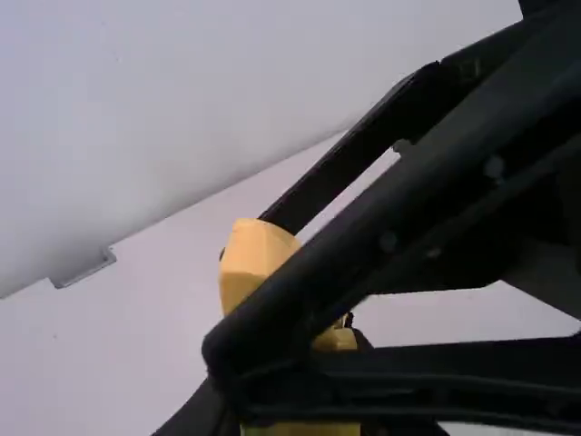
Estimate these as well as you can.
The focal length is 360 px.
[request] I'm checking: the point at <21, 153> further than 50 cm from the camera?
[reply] no
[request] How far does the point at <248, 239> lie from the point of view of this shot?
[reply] Close to 7.4 cm.
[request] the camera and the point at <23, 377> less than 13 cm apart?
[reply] no
